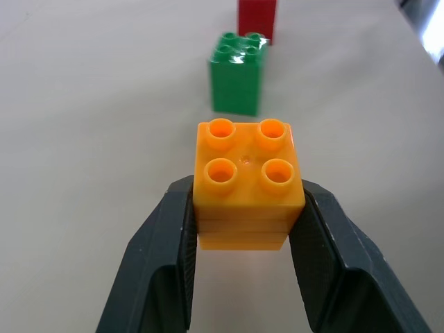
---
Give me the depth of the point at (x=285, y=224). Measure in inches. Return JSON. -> {"estimate_in": 3.4}
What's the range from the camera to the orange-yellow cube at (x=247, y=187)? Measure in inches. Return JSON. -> {"estimate_in": 3.2}
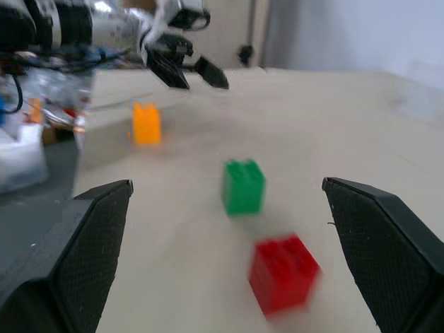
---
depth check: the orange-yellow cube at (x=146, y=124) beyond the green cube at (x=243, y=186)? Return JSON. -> {"estimate": true}
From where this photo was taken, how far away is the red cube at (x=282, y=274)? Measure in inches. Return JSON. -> {"estimate_in": 6.3}
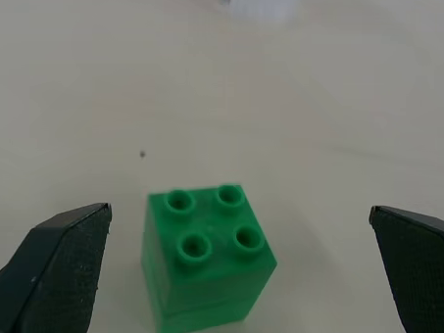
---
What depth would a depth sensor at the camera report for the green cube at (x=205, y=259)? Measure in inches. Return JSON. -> {"estimate_in": 4.1}
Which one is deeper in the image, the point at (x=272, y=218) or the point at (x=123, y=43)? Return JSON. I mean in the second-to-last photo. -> {"estimate": "point at (x=123, y=43)"}
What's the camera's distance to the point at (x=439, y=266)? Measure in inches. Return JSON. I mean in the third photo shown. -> {"estimate_in": 2.9}
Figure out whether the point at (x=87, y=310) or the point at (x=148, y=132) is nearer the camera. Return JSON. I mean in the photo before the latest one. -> {"estimate": "point at (x=87, y=310)"}
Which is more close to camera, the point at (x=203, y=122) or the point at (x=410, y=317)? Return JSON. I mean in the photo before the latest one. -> {"estimate": "point at (x=410, y=317)"}
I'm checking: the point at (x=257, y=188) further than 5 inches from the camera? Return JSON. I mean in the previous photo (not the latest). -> {"estimate": true}
